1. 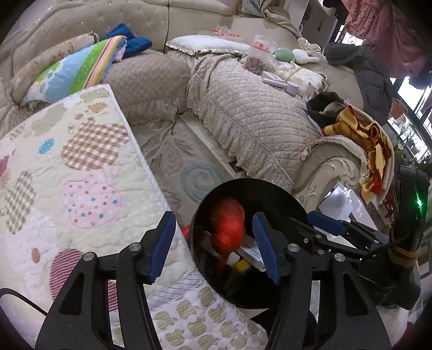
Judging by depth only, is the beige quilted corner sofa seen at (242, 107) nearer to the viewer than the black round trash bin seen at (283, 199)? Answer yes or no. no
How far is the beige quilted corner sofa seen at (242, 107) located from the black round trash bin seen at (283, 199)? 22.3 inches
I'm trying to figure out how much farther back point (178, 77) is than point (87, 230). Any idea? 28.6 inches
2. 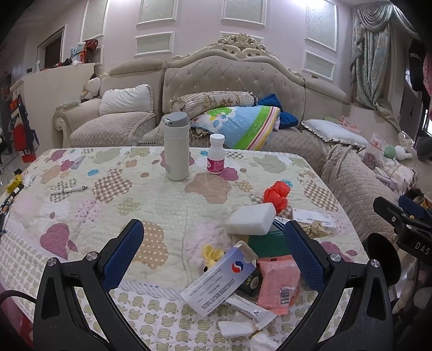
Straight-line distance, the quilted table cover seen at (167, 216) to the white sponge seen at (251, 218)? 6.9 inches
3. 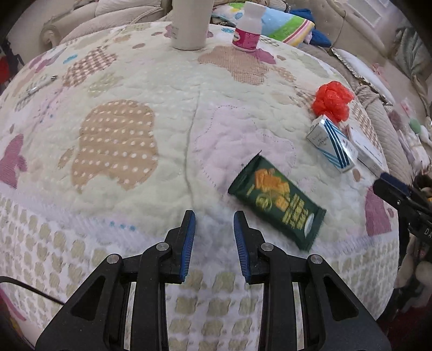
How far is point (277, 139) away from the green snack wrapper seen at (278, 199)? 3.0 inches
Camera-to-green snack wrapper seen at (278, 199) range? 5.2 inches
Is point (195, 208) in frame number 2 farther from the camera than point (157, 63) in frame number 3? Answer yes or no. yes
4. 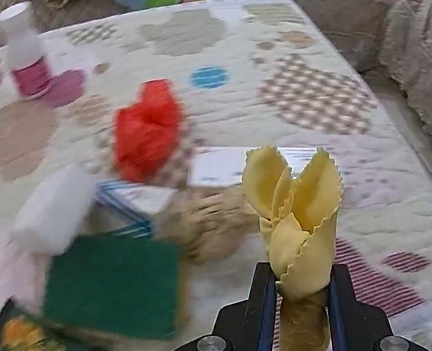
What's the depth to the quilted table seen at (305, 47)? 17.5 inches
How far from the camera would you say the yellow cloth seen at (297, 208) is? 4.7 inches
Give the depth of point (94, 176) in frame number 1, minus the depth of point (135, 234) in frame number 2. 3.6 inches
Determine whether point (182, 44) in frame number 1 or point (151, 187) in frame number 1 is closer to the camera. point (151, 187) in frame number 1
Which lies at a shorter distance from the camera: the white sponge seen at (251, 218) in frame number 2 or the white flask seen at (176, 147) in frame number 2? the white sponge
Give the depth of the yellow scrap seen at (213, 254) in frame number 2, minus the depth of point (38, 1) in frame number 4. -24.5 inches
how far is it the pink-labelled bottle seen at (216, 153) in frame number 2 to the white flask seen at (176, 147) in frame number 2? 4.5 inches
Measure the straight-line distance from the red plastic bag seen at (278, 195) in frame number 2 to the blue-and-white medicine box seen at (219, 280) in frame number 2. 8.7 inches
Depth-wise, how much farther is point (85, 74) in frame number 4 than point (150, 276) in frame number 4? 7.5 inches
